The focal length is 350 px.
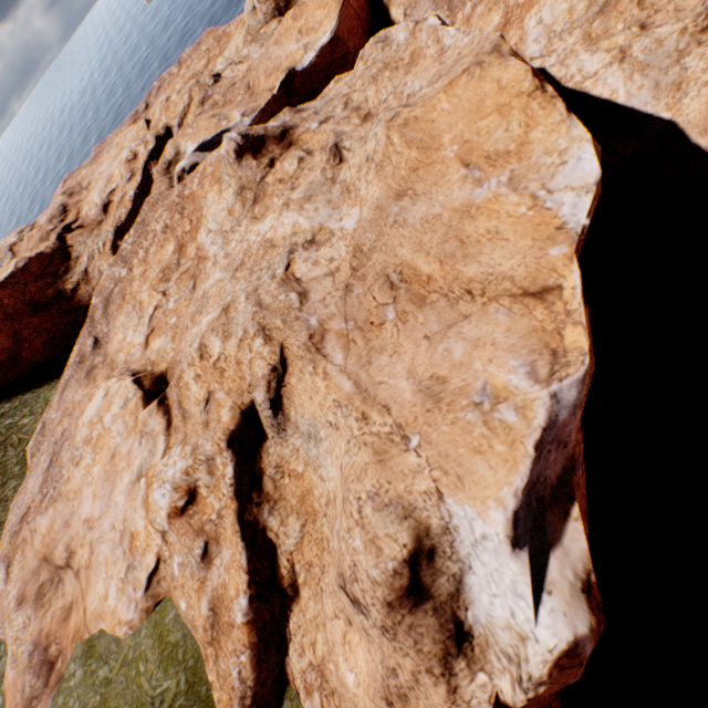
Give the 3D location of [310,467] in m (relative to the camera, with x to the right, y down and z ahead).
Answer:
(-1.82, 4.71, 14.72)

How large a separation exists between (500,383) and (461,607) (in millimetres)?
6506

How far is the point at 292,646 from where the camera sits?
44.1 ft

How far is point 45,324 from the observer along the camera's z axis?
35781 mm

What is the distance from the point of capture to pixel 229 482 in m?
15.0

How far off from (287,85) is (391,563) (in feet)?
129

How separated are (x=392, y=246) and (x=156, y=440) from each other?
52.7ft

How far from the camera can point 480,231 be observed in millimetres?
14516

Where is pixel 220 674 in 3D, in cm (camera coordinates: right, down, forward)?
(-503, 1208, 1335)

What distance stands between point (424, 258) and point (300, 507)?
11.8m

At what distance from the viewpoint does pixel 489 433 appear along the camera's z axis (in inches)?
414

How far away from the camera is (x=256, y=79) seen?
38.1 m

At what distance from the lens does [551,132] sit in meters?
14.0

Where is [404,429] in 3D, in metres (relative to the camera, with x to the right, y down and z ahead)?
(1.62, 2.44, 11.38)

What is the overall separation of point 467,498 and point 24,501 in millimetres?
27518

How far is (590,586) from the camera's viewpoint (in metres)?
8.50

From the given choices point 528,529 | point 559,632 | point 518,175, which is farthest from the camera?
point 518,175

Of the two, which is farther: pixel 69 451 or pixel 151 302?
pixel 151 302

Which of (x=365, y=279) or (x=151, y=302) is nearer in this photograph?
(x=365, y=279)

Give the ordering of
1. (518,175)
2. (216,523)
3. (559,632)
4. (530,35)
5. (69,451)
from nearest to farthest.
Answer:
(559,632) → (518,175) → (216,523) → (69,451) → (530,35)

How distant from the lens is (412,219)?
1627cm

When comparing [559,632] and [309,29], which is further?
[309,29]

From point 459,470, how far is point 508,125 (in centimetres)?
1425
